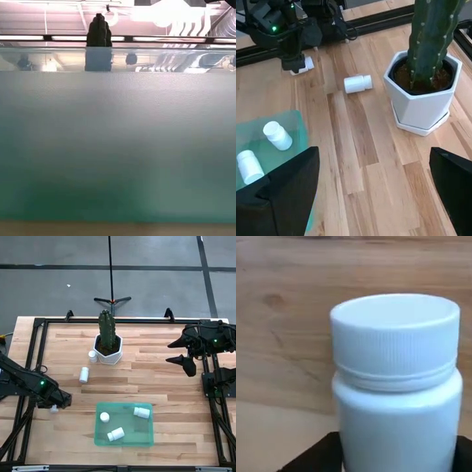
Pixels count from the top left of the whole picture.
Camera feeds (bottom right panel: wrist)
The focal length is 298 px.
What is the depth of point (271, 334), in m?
0.113
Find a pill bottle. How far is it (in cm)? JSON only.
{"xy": [396, 404], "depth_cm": 7.8}
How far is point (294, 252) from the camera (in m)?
0.096
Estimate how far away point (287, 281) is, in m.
0.102
